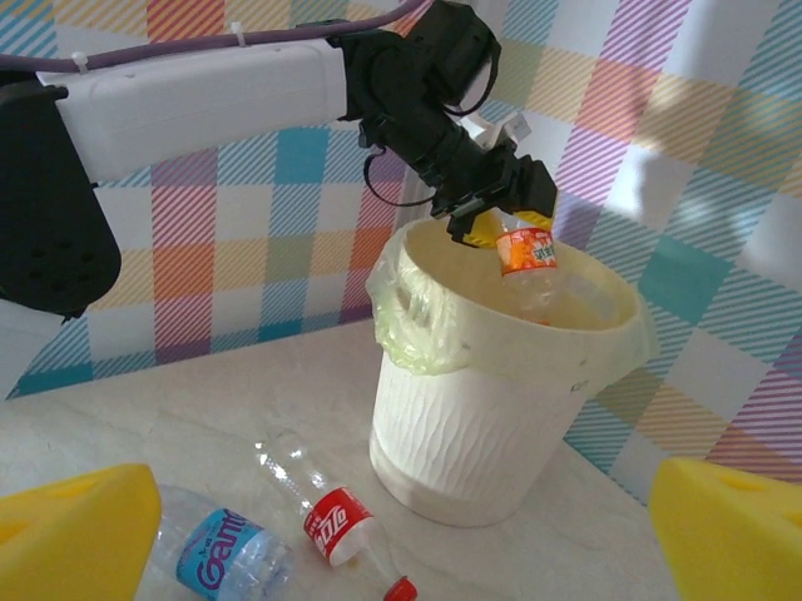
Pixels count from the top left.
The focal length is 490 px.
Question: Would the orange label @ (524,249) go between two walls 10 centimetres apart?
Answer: Yes.

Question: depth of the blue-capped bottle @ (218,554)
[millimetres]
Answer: 422 millimetres.

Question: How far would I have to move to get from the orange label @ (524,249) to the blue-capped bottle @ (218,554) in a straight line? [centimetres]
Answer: 39.3 centimetres.

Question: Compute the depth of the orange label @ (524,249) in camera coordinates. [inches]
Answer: 19.0 inches.

